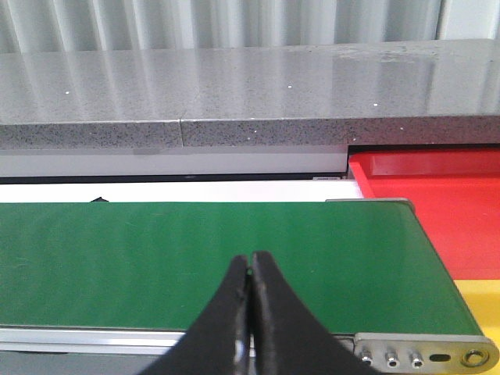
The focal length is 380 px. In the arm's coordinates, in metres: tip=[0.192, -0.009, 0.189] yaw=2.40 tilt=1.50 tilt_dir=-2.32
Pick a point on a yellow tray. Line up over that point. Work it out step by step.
Yellow tray: at (483, 300)
Going straight down, the gripper lands: below the image
Gap right in the image ≈ 0.178 m
Gap up in the image ≈ 0.145 m
Image right, in the arm's axes = (cos(yaw), sin(yaw)) = (cos(2.40), sin(2.40)) = (-0.737, 0.675)
Image up, in the arm's axes = (-sin(yaw), cos(yaw)) = (-0.675, -0.737)
Move = gap right × image right + gap up × image up = 0.178 × (-0.737, 0.675) + 0.145 × (-0.675, -0.737) = (-0.229, 0.013) m
Goal = tip + move = (0.192, -0.009) + (-0.229, 0.013) = (-0.037, 0.004) m
Length of the move = √((-0.229)² + 0.013²) = 0.229 m
Lined up before the move (within 0.02 m)? 0.229 ≥ 0.02, so no
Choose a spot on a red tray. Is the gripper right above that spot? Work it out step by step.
Red tray: at (437, 203)
Going straight down, the gripper lands: below the image
Gap right in the image ≈ 0.226 m
Gap up in the image ≈ 0.331 m
Image right, in the arm's axes = (cos(yaw), sin(yaw)) = (cos(2.40), sin(2.40)) = (-0.737, 0.675)
Image up, in the arm's axes = (-sin(yaw), cos(yaw)) = (-0.675, -0.737)
Move = gap right × image right + gap up × image up = 0.226 × (-0.737, 0.675) + 0.331 × (-0.675, -0.737) = (-0.390, -0.091) m
Goal = tip + move = (0.192, -0.009) + (-0.390, -0.091) = (-0.198, -0.100) m
Length of the move = √((-0.390)² + (-0.091)²) = 0.400 m
Lined up (within 0.02 m)? 0.400 ≥ 0.02, so no
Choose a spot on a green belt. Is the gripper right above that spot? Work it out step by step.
Green belt: at (196, 258)
Going straight down, the gripper lands: below the image
Gap right in the image ≈ -0.045 m
Gap up in the image ≈ 0.148 m
Image right, in the arm's axes = (cos(yaw), sin(yaw)) = (cos(2.40), sin(2.40)) = (-0.737, 0.675)
Image up, in the arm's axes = (-sin(yaw), cos(yaw)) = (-0.675, -0.737)
Move = gap right × image right + gap up × image up = -0.045 × (-0.737, 0.675) + 0.148 × (-0.675, -0.737) = (-0.067, -0.139) m
Goal = tip + move = (0.192, -0.009) + (-0.067, -0.139) = (0.125, -0.148) m
Length of the move = √((-0.067)² + (-0.139)²) = 0.154 m
Lined up (within 0.02 m)? 0.154 ≥ 0.02, so no
